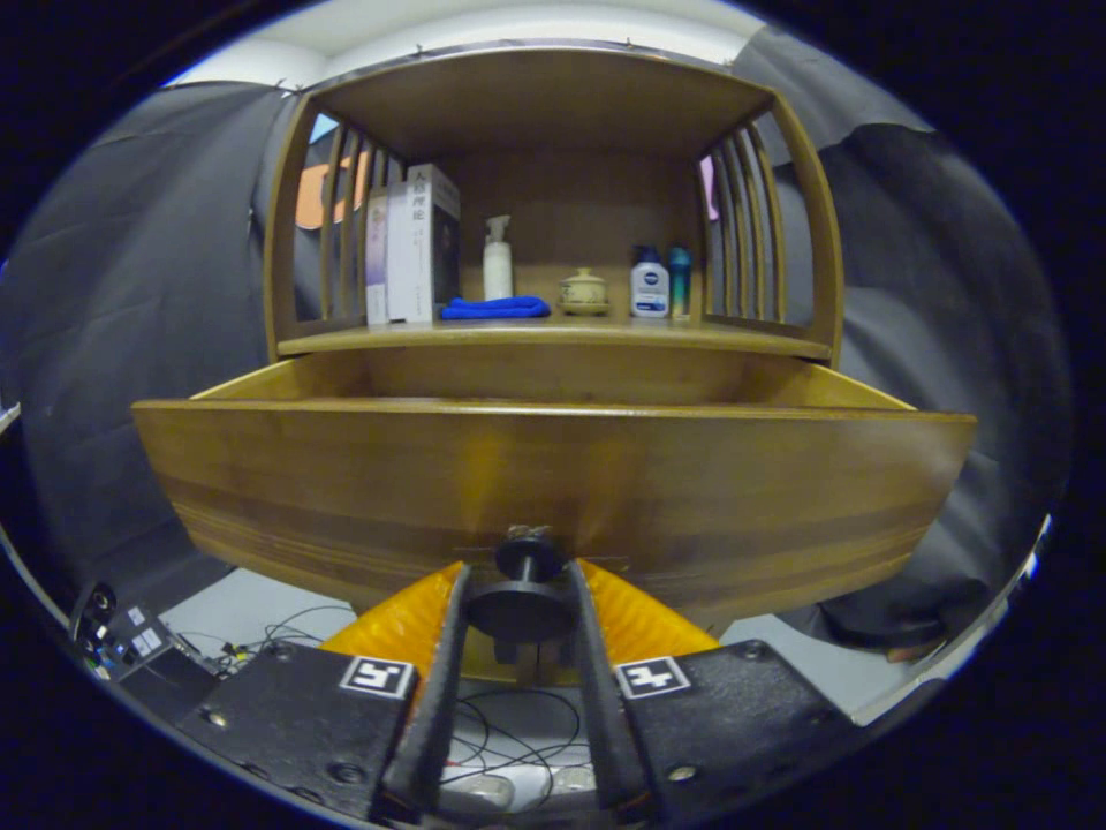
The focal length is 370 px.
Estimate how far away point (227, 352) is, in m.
0.886
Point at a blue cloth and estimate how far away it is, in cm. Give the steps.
Pixel: (519, 307)
Opposite edges: (442, 308), (547, 306)
Size in pixels = sqrt((547 - 442)**2 + (308 - 306)**2) = 105 px
Real size ~ 14.2 cm
Distance from the camera = focal length * real size / size in pixels = 370 * 14.2 / 105 = 50.0 cm
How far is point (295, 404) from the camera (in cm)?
13.0
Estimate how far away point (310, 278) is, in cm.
88.5
